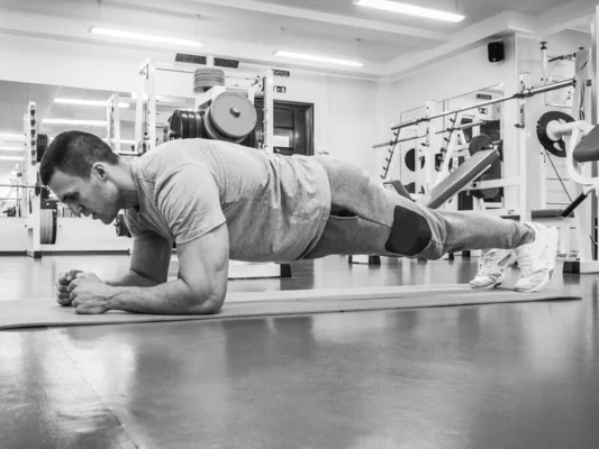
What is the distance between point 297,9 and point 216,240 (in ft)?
20.6

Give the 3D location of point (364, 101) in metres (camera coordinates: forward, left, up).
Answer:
(9.51, -1.08, 2.04)

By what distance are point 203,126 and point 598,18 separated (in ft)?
8.52

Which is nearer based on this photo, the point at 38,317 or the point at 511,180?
the point at 38,317

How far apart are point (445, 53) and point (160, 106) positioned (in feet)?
13.5

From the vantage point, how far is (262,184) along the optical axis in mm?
1641

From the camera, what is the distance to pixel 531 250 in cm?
216

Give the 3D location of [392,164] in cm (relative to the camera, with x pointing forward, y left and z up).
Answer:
(731, -118, 76)

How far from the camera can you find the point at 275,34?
791 cm

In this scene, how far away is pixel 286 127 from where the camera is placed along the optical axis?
911 cm

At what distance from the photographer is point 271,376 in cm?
93

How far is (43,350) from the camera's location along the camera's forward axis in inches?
44.0

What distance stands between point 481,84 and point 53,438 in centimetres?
808

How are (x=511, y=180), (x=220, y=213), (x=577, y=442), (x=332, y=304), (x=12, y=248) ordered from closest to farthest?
(x=577, y=442) → (x=220, y=213) → (x=332, y=304) → (x=511, y=180) → (x=12, y=248)

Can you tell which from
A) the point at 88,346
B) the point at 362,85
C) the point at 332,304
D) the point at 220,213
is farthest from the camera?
the point at 362,85

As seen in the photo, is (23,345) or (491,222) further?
(491,222)

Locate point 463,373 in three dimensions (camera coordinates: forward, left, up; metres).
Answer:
(0.96, -0.27, -0.25)

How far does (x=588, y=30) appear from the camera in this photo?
7.70 metres

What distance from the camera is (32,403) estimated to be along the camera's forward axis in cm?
76

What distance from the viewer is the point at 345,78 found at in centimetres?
927

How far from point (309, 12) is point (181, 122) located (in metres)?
3.95

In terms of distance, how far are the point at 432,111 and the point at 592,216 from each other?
1.94m

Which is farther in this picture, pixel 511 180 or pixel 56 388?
pixel 511 180
